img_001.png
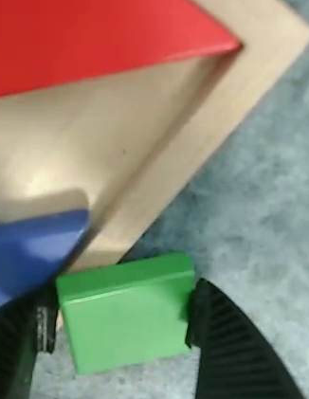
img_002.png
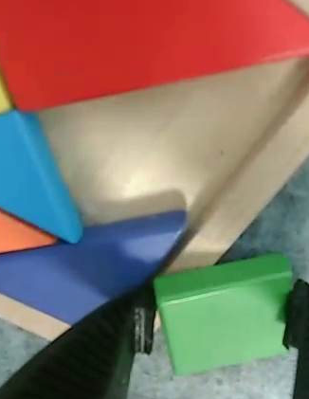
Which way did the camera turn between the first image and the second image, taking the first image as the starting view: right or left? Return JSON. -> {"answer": "left"}
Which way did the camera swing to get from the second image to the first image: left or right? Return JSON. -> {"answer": "right"}
